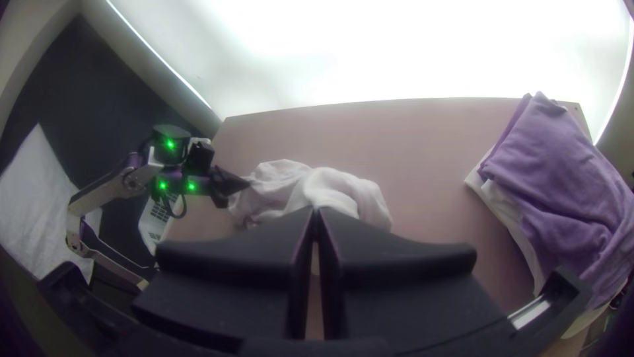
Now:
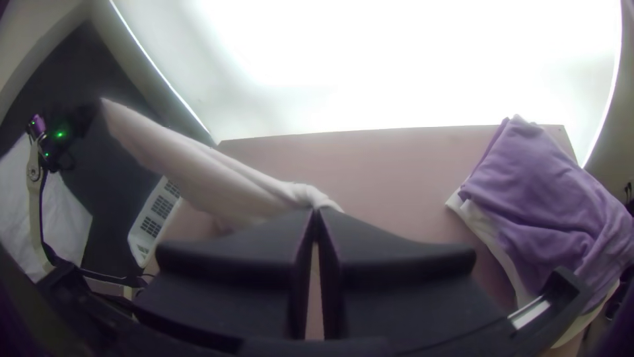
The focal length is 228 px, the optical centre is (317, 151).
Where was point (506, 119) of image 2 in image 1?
[528, 95]
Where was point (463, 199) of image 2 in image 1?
[484, 179]
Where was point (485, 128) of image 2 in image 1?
[502, 101]
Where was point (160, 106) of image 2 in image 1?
[160, 87]
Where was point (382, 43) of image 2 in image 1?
[391, 10]
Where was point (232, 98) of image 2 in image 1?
[234, 73]
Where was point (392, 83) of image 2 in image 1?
[402, 51]
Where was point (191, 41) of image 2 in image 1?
[186, 19]
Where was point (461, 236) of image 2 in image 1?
[481, 217]
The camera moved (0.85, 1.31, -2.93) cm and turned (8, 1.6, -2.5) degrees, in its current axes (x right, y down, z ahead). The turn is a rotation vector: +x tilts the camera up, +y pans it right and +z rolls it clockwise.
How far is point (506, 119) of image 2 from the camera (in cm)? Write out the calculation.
Same point in image 1: (528, 95)
Lens distortion: too large to triangulate
Depth by eye ≈ 25.6 cm
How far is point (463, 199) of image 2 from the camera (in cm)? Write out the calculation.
Same point in image 1: (484, 179)
Lens distortion: too large to triangulate
Depth by eye ≈ 31.4 cm
